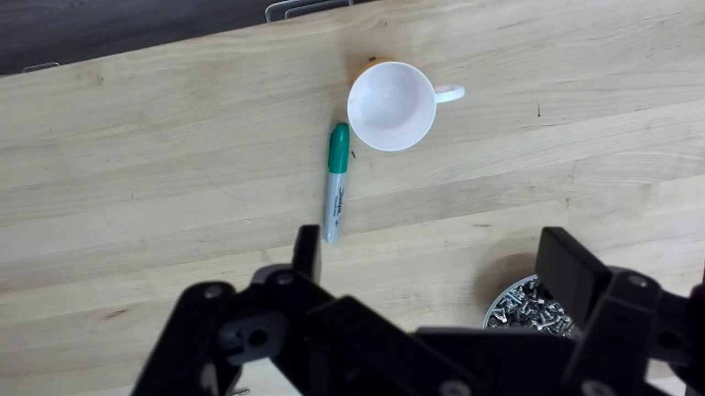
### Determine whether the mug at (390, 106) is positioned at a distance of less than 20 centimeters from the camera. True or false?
False

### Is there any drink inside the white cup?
No, it's empty.

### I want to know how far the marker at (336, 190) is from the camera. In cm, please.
42.5

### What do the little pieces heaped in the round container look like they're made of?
Shiny metal

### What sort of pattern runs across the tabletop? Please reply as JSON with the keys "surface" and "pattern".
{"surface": "tabletop", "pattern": "wood grain in long strips"}

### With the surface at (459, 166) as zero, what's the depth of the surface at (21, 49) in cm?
81.5

